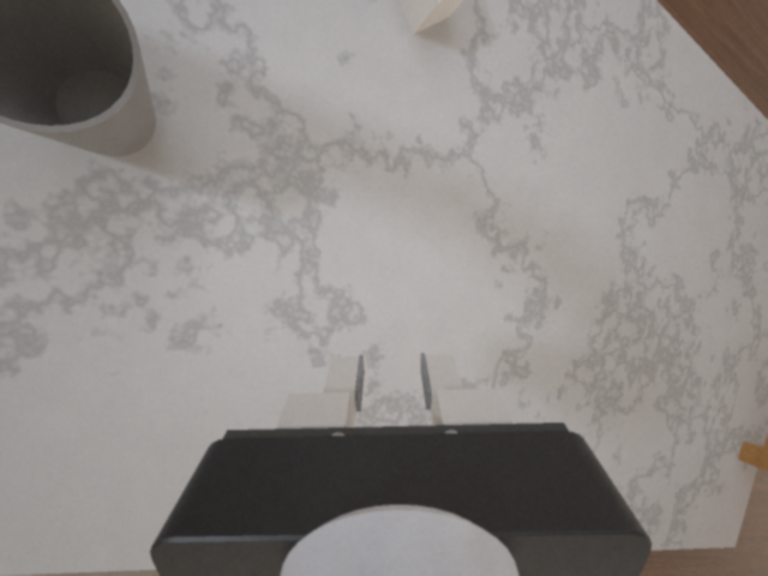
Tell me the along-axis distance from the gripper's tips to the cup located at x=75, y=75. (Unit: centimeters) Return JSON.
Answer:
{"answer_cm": 13.5}
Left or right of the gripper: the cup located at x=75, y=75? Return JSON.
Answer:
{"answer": "left"}
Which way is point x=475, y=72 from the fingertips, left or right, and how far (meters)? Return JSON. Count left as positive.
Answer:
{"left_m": -0.088}
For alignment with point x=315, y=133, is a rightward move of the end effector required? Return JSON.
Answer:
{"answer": false}
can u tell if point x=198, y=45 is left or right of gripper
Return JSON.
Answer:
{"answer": "left"}
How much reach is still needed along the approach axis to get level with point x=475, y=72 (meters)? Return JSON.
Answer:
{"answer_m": 0.276}
